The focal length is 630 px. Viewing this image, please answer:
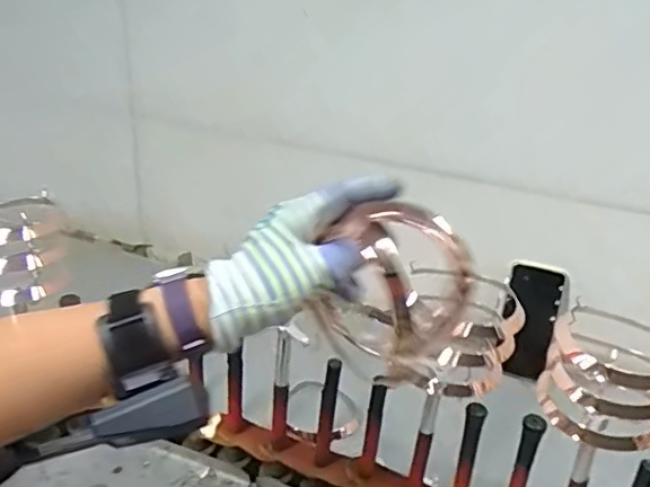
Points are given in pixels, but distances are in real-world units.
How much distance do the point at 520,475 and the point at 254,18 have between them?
946 millimetres

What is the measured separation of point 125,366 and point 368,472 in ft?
1.263

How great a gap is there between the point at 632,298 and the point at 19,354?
79.2 centimetres

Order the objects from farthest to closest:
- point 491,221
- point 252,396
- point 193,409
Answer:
point 491,221 > point 252,396 > point 193,409

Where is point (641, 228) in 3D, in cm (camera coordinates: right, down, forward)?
(43.7, -2.1, 85.8)

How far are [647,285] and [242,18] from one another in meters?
0.870

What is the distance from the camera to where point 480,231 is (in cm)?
95.9

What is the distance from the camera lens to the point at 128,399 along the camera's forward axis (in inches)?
16.08

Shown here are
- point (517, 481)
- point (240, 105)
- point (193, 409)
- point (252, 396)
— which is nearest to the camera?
point (193, 409)

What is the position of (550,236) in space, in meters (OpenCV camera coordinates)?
(0.328, -0.011, 0.911)

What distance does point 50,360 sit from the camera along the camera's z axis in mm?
399

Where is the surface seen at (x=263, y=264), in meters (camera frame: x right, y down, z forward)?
(-0.041, 0.014, 0.425)

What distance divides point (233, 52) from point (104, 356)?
3.453 ft

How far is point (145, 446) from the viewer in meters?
0.750

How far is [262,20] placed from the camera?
120.8 cm

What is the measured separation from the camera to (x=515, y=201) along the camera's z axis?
93.2 cm

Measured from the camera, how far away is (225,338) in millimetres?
429

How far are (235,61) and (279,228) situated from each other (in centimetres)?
104.2

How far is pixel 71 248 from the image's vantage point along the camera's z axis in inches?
49.15

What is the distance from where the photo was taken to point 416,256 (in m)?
0.603

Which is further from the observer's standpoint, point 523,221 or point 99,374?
point 523,221

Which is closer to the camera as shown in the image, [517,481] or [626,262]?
[517,481]

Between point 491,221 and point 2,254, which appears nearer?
point 2,254
